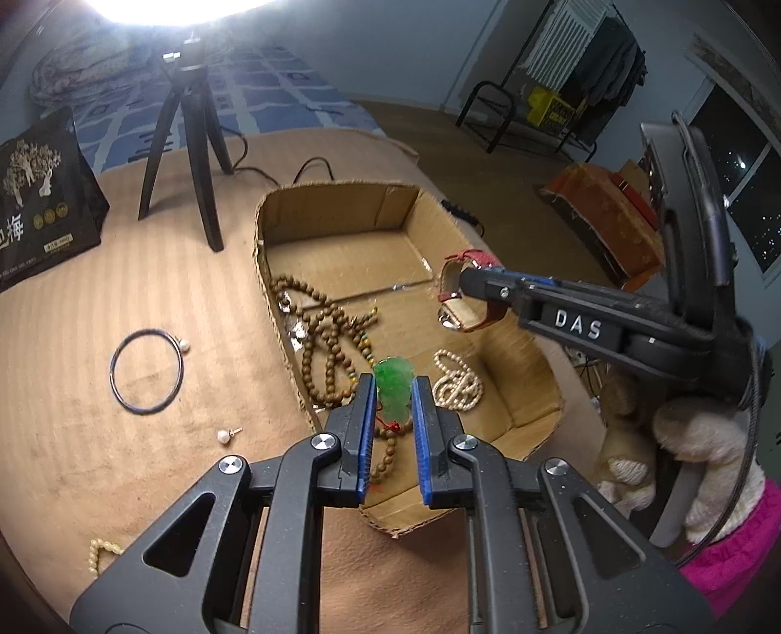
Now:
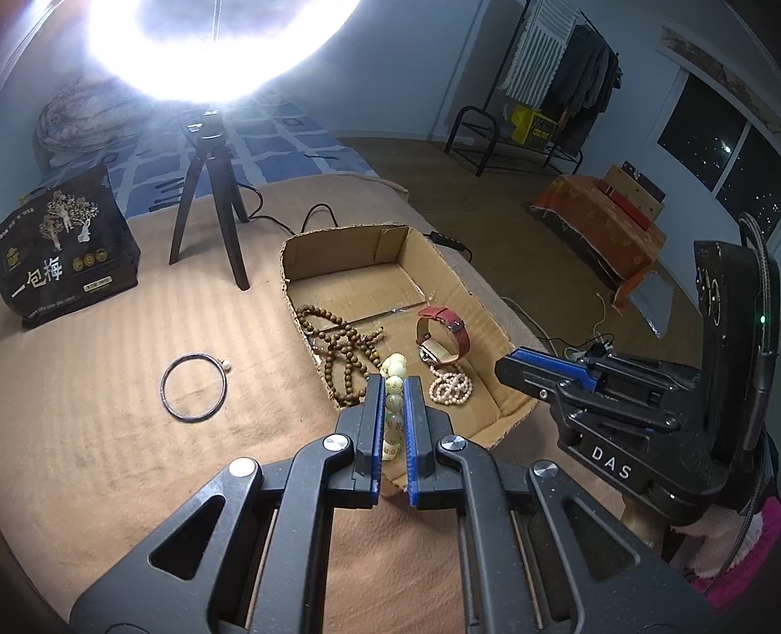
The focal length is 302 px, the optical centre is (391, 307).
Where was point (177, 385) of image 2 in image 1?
[128, 367]
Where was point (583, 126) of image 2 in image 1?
[601, 116]
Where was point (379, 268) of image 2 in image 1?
[380, 235]
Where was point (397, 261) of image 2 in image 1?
[402, 228]
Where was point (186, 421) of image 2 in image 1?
[135, 413]
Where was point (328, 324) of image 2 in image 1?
[309, 301]
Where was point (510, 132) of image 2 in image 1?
[526, 112]
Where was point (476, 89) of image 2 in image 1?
[495, 66]
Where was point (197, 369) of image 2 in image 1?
[151, 348]
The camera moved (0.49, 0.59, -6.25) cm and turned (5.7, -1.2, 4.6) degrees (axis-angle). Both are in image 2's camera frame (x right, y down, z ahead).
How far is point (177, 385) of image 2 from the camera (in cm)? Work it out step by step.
Match in image 1: (128, 367)
Lens distortion: too large to triangulate
Depth ≈ 22.6 cm
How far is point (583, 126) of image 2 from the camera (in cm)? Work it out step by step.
Match in image 1: (601, 116)
Lens distortion: too large to triangulate
Depth ≈ 163.8 cm
